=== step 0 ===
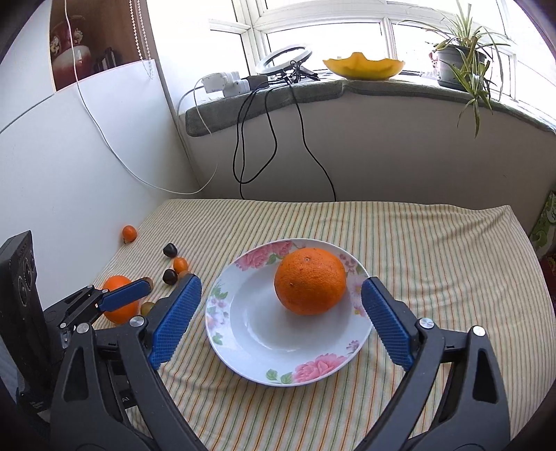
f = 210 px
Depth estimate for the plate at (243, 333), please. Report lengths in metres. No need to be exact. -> 0.20m
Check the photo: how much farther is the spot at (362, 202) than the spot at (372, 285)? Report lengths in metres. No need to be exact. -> 0.25m
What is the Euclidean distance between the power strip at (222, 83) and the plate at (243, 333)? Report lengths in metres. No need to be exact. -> 0.53m
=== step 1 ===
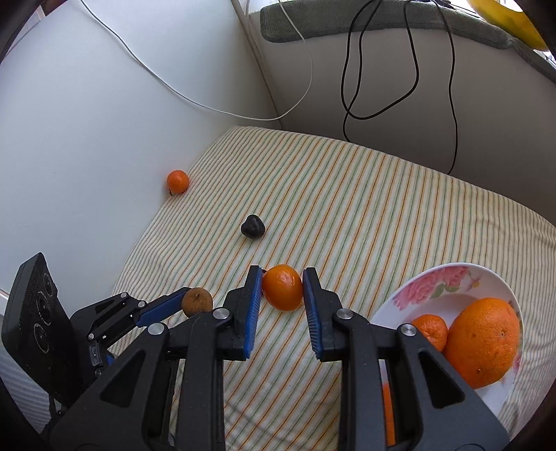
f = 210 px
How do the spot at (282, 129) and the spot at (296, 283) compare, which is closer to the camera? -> The spot at (296, 283)
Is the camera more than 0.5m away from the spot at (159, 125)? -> Nope
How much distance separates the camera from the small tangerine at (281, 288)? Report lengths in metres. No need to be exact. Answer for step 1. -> 0.12m
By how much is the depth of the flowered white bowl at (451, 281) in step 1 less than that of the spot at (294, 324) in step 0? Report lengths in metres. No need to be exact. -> 0.08m
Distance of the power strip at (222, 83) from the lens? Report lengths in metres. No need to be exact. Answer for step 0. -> 0.44m
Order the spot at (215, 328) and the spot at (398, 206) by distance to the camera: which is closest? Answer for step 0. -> The spot at (215, 328)
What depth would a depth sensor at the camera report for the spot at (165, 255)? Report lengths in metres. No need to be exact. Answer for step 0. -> 0.34m
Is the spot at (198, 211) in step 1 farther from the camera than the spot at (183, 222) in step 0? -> Nope
